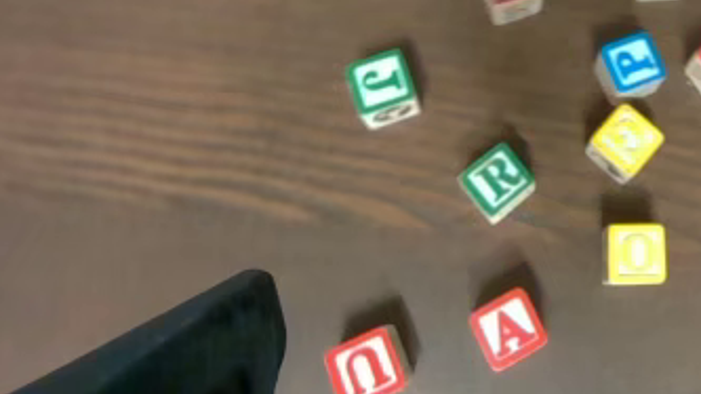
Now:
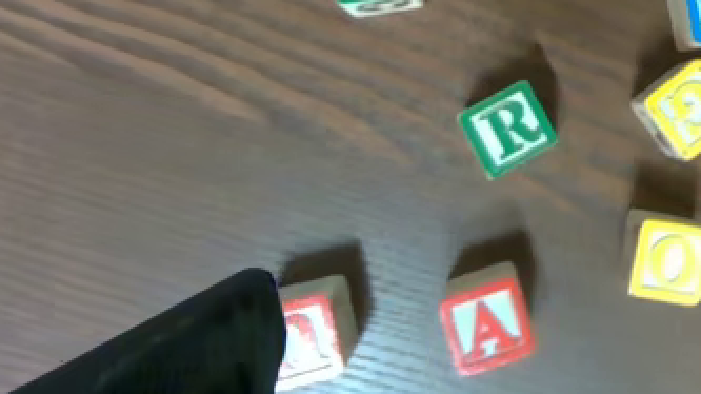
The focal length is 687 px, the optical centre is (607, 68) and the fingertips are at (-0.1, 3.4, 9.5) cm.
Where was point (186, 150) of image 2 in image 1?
[262, 252]
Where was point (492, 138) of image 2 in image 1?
[486, 187]
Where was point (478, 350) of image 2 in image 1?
[505, 349]
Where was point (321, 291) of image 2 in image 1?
[379, 326]
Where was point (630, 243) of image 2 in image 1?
[605, 250]
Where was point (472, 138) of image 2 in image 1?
[471, 190]
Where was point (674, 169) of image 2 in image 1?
[629, 194]
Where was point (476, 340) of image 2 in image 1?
[502, 341]
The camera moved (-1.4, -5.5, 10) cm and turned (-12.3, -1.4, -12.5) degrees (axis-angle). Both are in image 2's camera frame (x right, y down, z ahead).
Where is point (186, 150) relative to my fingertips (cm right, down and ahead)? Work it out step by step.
In image 1: (262, 252)
Lens distortion: small
With the camera's turn undone = (262, 252) rotated by (12.3, 1.4, 12.5) degrees = (275, 27)
Shift in y = 27 - 150 = -123 px
Pixels from centre = 27 - 68 = -41 px
Depth = (focal length × move down - pixels from centre × move ahead) / shift = (687 × (-5.5) - (-41) × 10) / (-123) = (-3778.5 - (-410)) / (-123) = -3368.5 / (-123) = 27.4 cm
Right of the camera ≈ -17.0 cm
Down from the camera ≈ 3.3 cm
Offset = (right, down, depth) - fingertips = (-17.0, 3.3, 27.4) - (-0.1, 3.4, 9.5) = (-16.9, -0.1, 17.9) cm
Between the fingers? no
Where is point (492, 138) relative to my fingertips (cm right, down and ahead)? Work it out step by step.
In image 1: (486, 187)
Lens distortion: small
With the camera's turn undone = (486, 187) rotated by (12.3, 1.4, 12.5) degrees = (498, 13)
Shift in y = 13 - 138 = -125 px
Pixels from centre = 13 - 68 = -55 px
Depth = (focal length × move down - pixels from centre × move ahead) / shift = (687 × (-5.5) - (-55) × 10) / (-125) = (-3778.5 - (-550)) / (-125) = -3228.5 / (-125) = 25.8 cm
Right of the camera = (x - centre x) × depth / focal length = (492 - 607) × 25.8 / 687 = -4.3 cm
Down from the camera = (y - centre y) × depth / focal length = (138 - 68) × 25.8 / 687 = 2.6 cm
Offset = (right, down, depth) - fingertips = (-4.3, 2.6, 25.8) - (-0.1, 3.4, 9.5) = (-4.2, -0.8, 16.3) cm
Between the fingers? no
